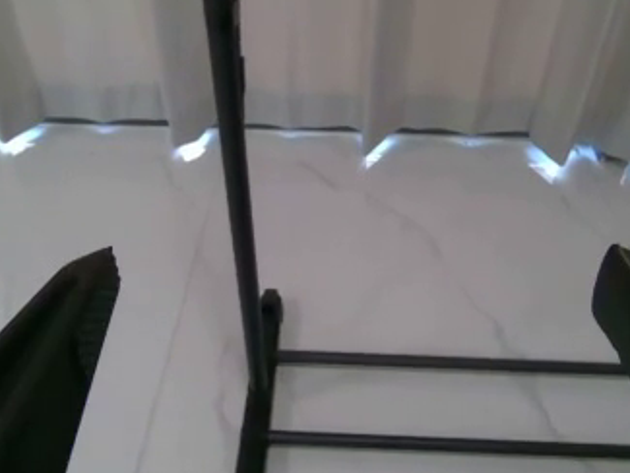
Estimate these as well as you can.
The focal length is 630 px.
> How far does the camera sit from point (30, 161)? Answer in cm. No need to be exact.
It's about 135 cm away.
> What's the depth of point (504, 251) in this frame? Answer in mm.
I'd estimate 1150 mm.
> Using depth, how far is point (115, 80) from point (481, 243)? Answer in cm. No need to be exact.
My estimate is 84 cm.
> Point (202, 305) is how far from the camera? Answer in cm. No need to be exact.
Point (202, 305) sits about 104 cm away.
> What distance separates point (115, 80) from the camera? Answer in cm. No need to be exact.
Maybe 137 cm.
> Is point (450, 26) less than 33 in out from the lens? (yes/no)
no
